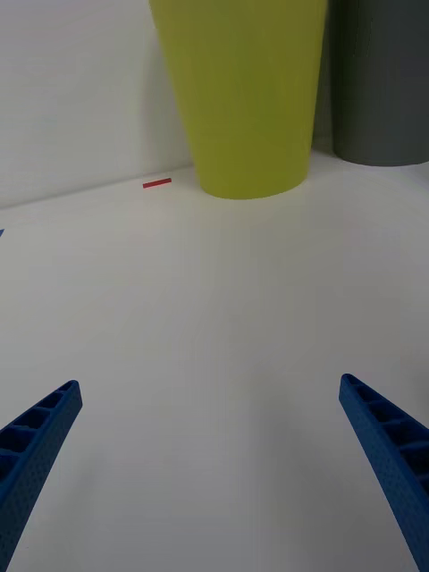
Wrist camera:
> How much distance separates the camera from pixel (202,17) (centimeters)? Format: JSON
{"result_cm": 31.9}
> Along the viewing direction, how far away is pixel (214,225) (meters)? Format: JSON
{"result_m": 0.410}
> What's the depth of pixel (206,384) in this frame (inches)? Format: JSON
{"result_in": 9.3}
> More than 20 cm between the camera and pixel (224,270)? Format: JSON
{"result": true}
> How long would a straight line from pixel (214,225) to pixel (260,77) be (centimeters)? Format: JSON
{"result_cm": 15.9}
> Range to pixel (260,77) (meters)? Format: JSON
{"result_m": 0.354}
